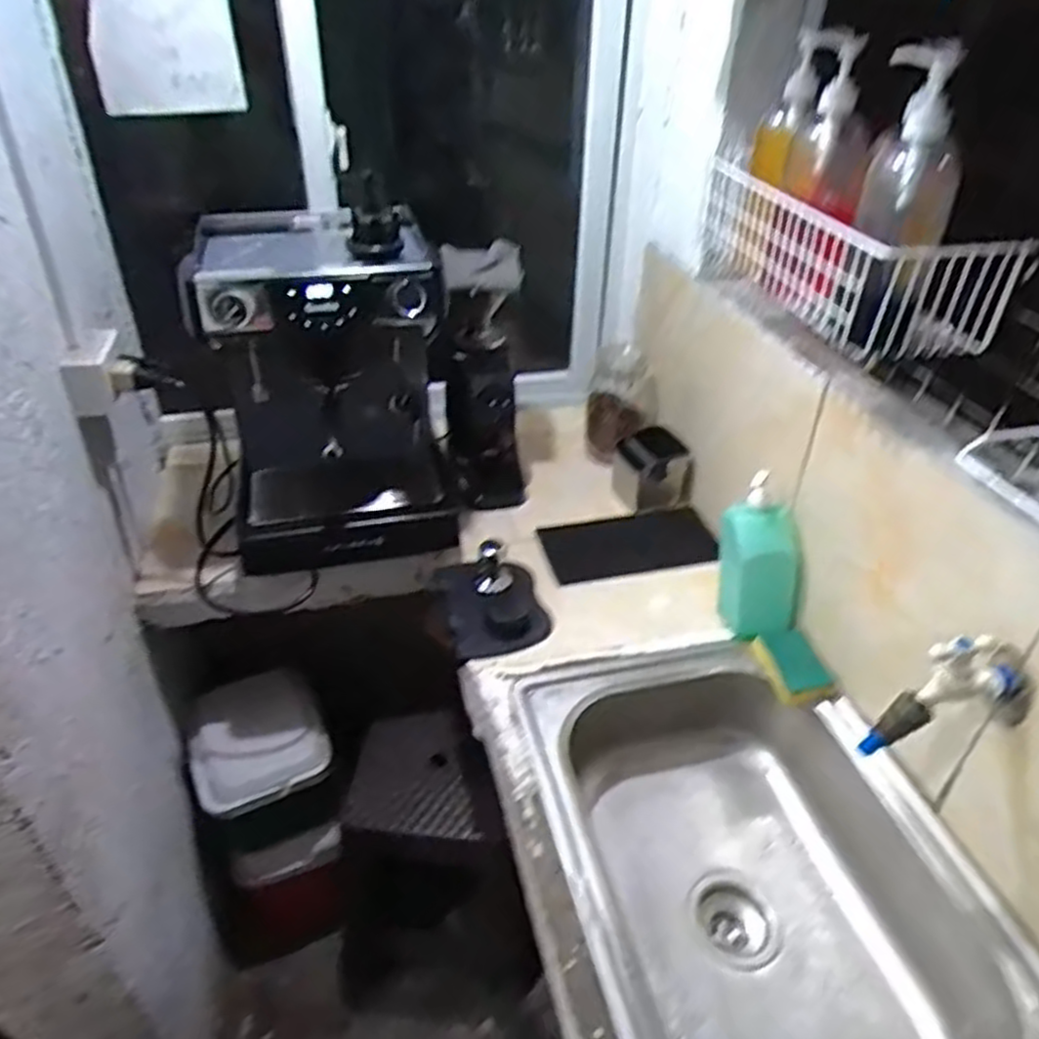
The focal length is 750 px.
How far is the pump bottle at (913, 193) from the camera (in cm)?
73.3
